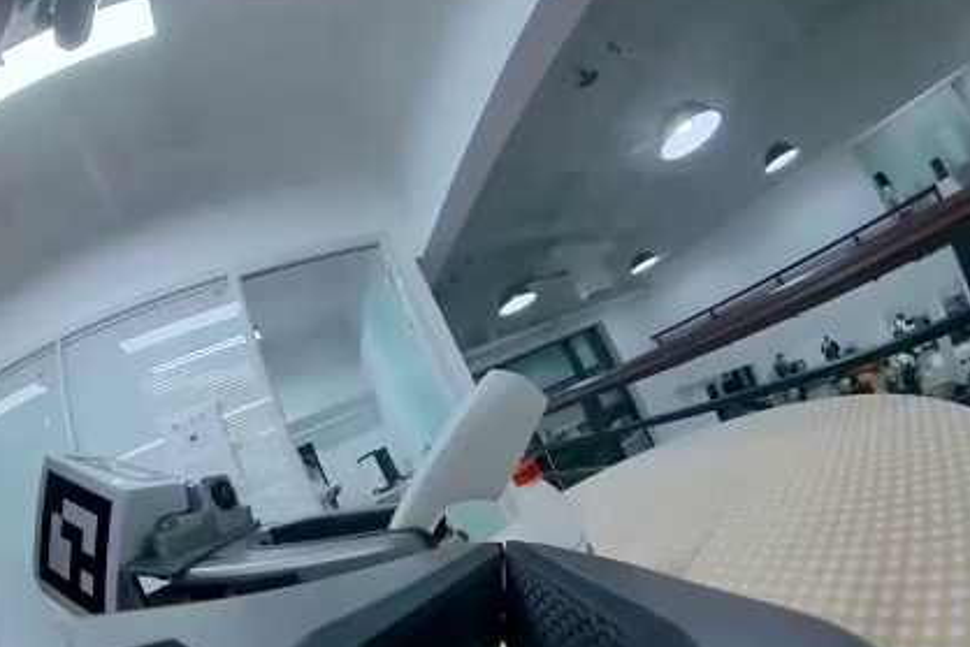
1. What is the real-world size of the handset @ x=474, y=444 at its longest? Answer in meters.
close to 0.071 meters
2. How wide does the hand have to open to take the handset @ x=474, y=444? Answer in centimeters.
The handset @ x=474, y=444: about 3.3 centimeters.
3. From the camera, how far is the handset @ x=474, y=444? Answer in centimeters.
About 13.7 centimeters.
